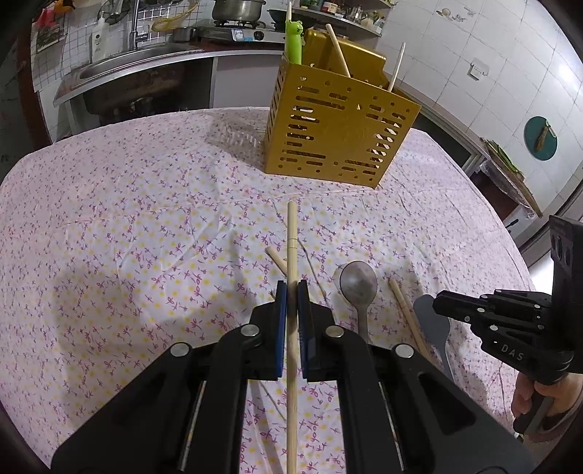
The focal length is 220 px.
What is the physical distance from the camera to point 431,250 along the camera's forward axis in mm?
242

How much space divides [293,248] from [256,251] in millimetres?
56

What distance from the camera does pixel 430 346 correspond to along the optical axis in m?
0.168

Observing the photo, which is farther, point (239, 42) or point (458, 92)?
point (458, 92)

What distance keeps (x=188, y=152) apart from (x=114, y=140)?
0.134 m

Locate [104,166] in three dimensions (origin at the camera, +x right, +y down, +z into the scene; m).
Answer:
(-0.229, -0.081, 0.197)

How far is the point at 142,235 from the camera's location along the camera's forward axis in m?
0.167

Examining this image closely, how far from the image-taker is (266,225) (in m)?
0.206

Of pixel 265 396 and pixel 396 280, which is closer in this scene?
pixel 265 396

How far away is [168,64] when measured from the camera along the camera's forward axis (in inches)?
22.37

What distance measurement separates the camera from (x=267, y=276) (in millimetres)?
178

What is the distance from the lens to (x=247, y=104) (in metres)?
1.026

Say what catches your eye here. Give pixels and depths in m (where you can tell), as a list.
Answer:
- green frog-topped utensil [293, 40]: 0.177 m
- sink [120, 69]
- long wooden chopstick [291, 237]: 0.148 m
- yellow slotted utensil holder [339, 138]: 0.224 m

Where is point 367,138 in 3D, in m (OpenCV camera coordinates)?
(0.085, -0.104, 0.225)

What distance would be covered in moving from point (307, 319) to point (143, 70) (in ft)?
2.754

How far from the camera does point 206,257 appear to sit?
173 millimetres

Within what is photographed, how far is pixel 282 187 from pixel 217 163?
3.14 inches

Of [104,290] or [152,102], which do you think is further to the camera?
[152,102]
